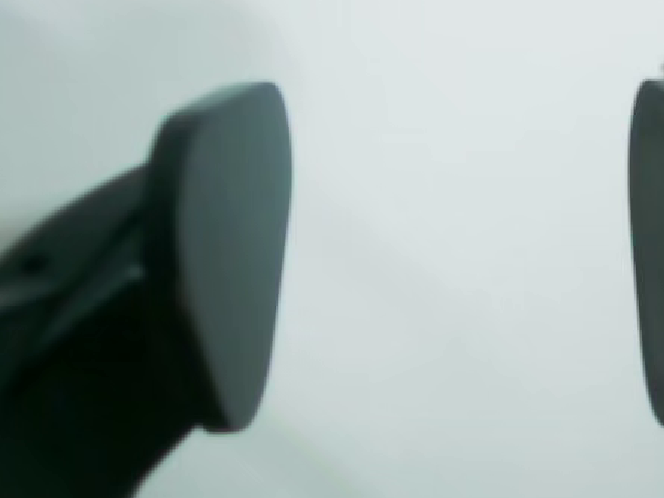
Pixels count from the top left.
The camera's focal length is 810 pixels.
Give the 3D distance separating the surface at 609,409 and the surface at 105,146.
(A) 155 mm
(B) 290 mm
A

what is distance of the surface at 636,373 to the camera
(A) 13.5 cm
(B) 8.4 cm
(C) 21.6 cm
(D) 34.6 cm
C

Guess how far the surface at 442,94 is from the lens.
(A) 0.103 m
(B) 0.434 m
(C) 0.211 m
C

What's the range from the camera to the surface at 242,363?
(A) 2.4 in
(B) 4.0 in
B

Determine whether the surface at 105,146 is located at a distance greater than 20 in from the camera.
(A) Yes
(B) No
B

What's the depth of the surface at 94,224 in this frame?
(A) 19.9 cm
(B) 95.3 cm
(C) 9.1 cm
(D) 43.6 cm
C

